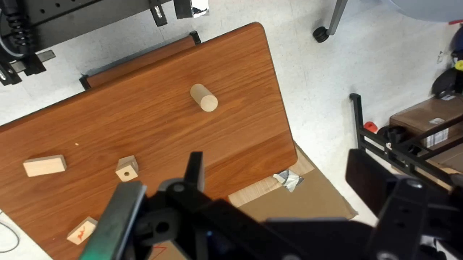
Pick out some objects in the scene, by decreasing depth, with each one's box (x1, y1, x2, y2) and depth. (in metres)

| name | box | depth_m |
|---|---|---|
| red plastic object | [364, 121, 378, 133] | 1.652 |
| brown cardboard box | [390, 94, 463, 147] | 1.619 |
| black metal frame | [349, 93, 463, 190] | 1.421 |
| brown cardboard box | [149, 144, 357, 260] | 0.606 |
| wooden block with red mark | [67, 217, 98, 245] | 0.554 |
| wooden cube with hole | [115, 155, 139, 182] | 0.488 |
| rectangular wooden block | [23, 155, 67, 177] | 0.478 |
| wooden cylinder | [190, 84, 218, 112] | 0.457 |
| black metal frame | [0, 0, 193, 85] | 0.417 |

